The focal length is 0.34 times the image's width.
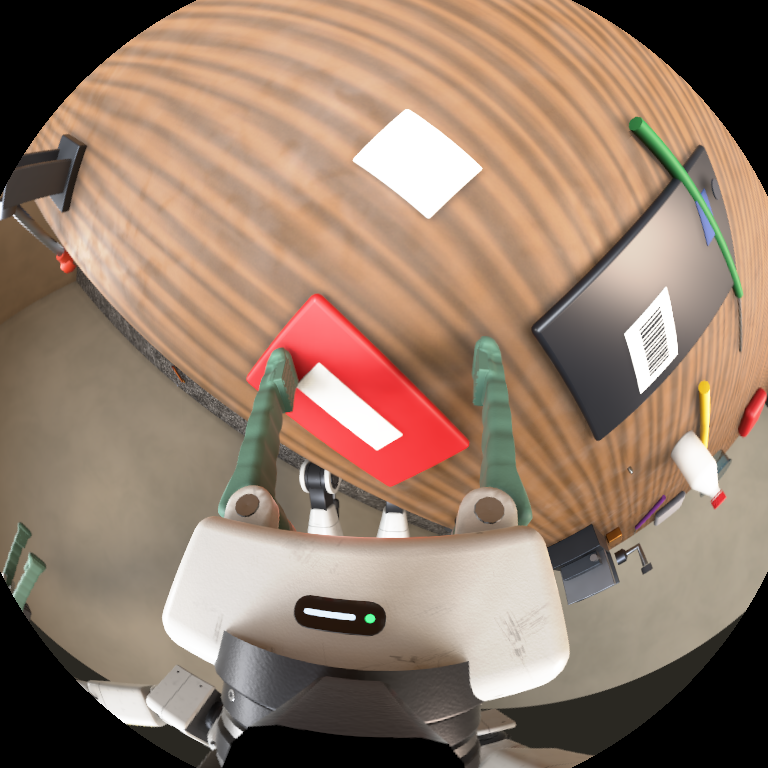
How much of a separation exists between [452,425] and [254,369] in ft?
0.547

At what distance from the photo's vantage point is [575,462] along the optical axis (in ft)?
0.801

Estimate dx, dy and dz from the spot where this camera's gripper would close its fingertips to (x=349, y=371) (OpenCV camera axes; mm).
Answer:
(-23, 7, 4)

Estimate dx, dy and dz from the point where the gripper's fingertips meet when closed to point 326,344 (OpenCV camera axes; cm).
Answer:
(-3.7, -1.0, -0.7)

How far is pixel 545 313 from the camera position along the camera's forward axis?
152mm

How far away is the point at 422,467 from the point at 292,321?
0.171 meters

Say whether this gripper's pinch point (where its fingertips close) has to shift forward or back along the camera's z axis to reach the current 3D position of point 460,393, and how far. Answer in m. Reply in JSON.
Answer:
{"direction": "forward", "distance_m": 0.022}

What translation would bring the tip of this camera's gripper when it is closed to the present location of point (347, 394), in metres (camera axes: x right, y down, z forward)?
(-0.025, 0.024, 0.013)

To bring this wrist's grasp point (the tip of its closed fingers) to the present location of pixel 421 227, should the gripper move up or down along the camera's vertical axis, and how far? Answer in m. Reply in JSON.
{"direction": "up", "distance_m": 0.078}

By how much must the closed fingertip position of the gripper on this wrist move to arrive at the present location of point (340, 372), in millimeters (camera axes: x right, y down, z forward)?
(-29, 8, 5)

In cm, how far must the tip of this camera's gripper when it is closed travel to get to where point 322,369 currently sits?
4.2

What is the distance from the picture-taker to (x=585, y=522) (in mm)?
352

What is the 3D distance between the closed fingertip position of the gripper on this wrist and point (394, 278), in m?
0.056

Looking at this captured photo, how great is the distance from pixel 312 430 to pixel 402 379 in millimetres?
92

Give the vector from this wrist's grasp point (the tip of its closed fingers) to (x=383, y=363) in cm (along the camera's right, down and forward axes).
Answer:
(0.1, 0.2, 0.0)

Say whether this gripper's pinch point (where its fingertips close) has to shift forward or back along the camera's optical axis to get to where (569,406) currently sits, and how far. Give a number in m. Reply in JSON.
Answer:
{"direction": "forward", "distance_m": 0.023}

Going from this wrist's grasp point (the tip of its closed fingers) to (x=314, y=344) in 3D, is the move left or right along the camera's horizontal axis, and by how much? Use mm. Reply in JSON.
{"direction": "left", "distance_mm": 46}

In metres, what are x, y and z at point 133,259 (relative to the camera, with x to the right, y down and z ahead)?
(-0.233, -0.116, 0.137)

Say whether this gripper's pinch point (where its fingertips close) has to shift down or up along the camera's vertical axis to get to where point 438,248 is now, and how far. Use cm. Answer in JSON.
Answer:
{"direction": "up", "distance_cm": 6.7}

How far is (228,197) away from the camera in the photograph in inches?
4.76
